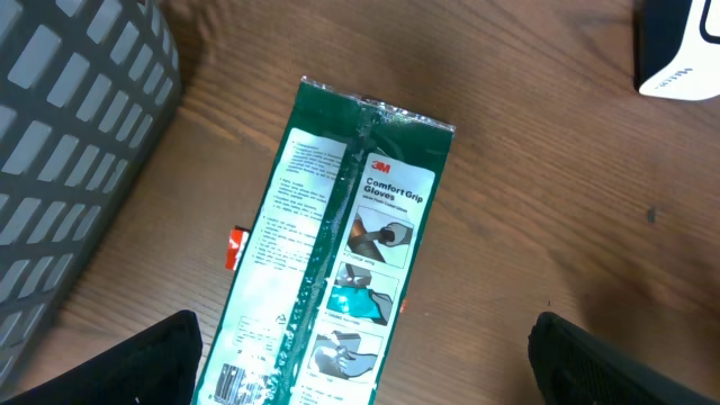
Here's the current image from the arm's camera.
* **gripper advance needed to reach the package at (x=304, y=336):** 5 in
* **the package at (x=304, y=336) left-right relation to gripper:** Left
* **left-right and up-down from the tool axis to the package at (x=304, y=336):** 2 in to the left, 6 in down
